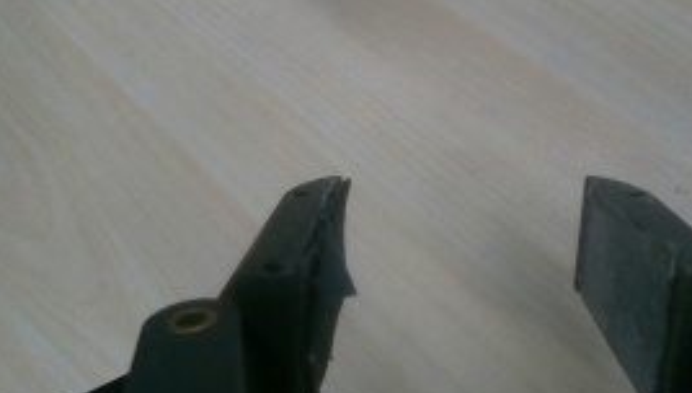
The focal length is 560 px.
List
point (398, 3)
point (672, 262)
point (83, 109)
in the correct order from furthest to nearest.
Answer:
point (83, 109) → point (398, 3) → point (672, 262)

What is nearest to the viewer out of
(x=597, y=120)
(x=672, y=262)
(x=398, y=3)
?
(x=672, y=262)

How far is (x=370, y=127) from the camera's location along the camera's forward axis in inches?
6.34

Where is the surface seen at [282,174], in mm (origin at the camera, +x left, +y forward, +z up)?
(18, 166, 7)

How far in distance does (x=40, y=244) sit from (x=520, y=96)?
0.15m

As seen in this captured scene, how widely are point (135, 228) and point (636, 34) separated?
6.11 inches

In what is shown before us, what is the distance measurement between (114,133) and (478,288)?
126 mm

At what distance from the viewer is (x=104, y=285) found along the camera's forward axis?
17.7cm

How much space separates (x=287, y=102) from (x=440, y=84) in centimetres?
4.7

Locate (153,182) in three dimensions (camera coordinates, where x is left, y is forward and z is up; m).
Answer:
(0.058, 0.180, 0.005)

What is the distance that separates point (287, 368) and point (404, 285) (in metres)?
0.08

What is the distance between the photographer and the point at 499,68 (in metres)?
0.15

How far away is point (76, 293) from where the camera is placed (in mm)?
180

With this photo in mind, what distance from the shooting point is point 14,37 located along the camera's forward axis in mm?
215

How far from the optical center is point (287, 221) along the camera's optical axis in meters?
0.09

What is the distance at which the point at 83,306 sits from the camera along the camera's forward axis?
17.8cm

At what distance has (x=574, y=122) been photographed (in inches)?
5.60

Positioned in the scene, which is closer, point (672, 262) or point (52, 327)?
point (672, 262)

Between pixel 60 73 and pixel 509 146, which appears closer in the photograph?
pixel 509 146

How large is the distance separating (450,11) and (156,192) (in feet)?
0.34

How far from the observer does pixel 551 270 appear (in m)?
0.14

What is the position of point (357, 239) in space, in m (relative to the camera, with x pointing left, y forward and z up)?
(-0.004, 0.154, -0.012)

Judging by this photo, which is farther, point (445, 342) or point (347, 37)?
point (347, 37)
